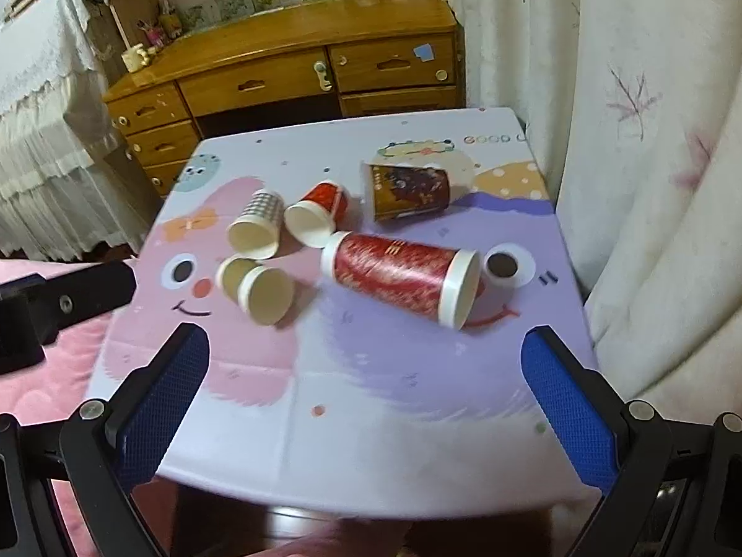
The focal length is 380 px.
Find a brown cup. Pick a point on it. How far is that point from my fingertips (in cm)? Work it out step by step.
Where the fingertips would meet: pixel (361, 329), depth: about 12.9 cm
Brown cup: pixel (259, 289), depth: about 44.7 cm
Forward = object depth - fingertip depth = 44.7 - 12.9 = 31.8 cm
Right of the fingertips: about -12.2 cm
Down from the fingertips: about 4.2 cm
Total distance = sqrt(forward^2 + right^2 + down^2) = sqrt(31.8^2 + (-12.2)^2 + 4.2^2) = 34.3 cm
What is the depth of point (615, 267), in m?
0.326
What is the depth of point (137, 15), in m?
1.322
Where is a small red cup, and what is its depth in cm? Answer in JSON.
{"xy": [318, 214], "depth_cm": 52.4}
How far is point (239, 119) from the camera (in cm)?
126.7
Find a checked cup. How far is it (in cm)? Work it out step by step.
Position in the image: (259, 220)
Opposite edges: (234, 219), (281, 230)
Apparent span = sqrt((281 - 234)^2 + (230 - 219)^2) = 48 px
True span: about 7.0 cm
Distance = focal length * true span / apparent span = 380 * 7.0 / 48 = 55.4 cm
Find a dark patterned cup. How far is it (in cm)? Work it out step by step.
Position in the image: (407, 191)
Opposite edges: (372, 194), (450, 185)
Apparent span = sqrt((450 - 372)^2 + (194 - 185)^2) = 79 px
True span: about 11.4 cm
Distance = focal length * true span / apparent span = 380 * 11.4 / 79 = 54.8 cm
